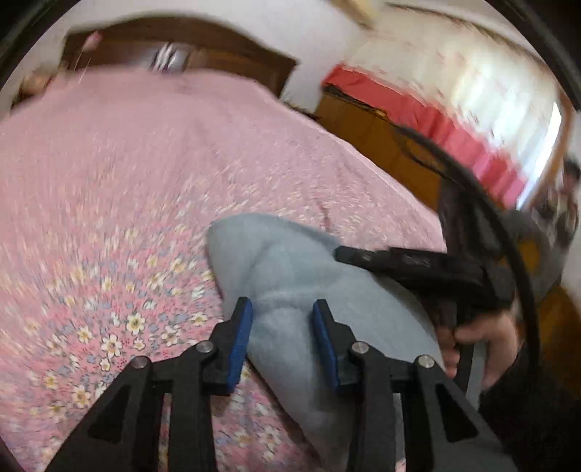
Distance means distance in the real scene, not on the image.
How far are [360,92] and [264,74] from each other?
1.056 m

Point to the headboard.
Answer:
[218, 47]

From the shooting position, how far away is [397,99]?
66.89 inches

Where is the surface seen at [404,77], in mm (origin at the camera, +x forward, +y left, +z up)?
(1583, -1294, 1759)

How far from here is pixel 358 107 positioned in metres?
1.992

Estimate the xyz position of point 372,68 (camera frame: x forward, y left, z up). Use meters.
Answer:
(1.795, -1.043, 2.013)

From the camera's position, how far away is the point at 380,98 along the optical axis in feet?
5.985

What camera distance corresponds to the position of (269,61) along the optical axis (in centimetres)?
161.4

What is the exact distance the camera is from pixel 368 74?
184.7cm

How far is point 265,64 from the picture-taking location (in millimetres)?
1621

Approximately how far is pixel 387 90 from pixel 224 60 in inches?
63.81

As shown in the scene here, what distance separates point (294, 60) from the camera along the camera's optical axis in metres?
1.695

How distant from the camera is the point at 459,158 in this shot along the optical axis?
4.466 feet
